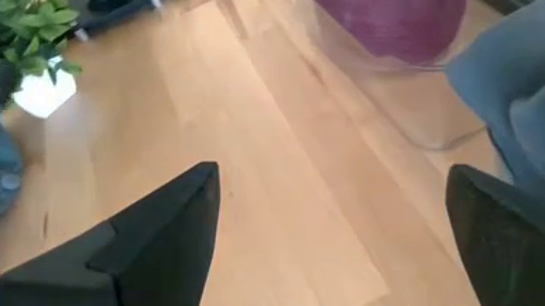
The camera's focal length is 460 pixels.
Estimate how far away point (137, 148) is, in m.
0.450
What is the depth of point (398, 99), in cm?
41.4
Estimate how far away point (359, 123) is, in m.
0.406
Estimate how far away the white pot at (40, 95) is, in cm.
46.8
